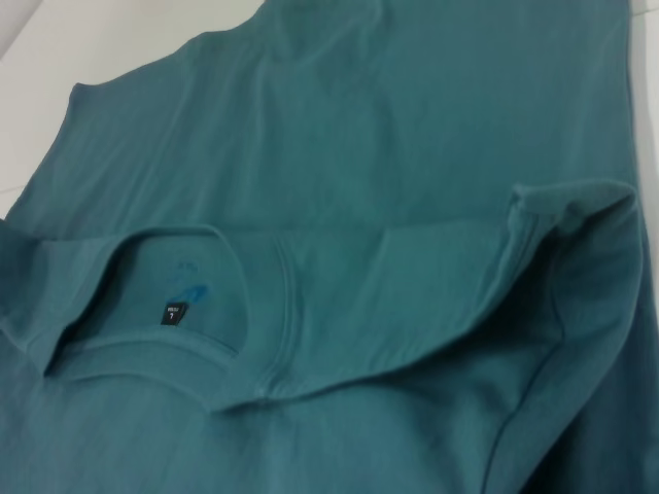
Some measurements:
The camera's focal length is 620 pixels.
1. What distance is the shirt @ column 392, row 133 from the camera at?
357mm
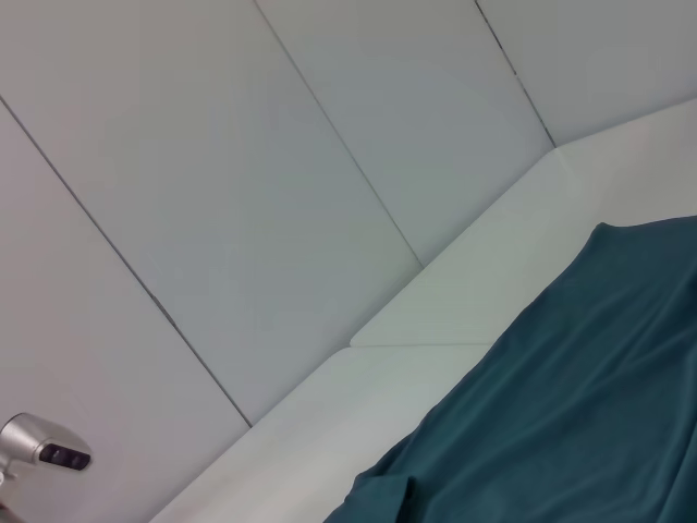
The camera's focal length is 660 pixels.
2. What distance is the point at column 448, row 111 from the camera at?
1122mm
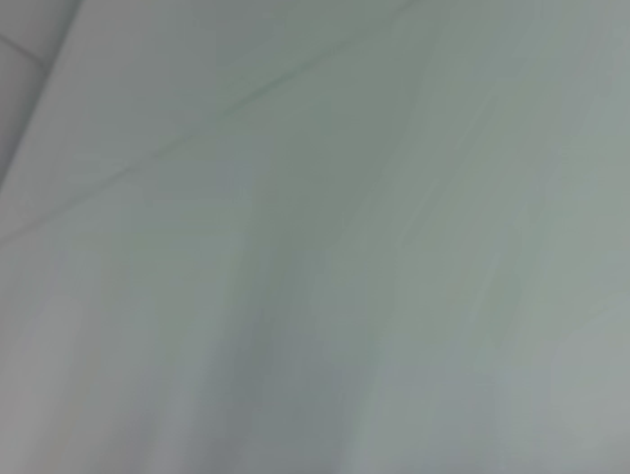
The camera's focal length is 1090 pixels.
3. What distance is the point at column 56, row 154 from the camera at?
850mm
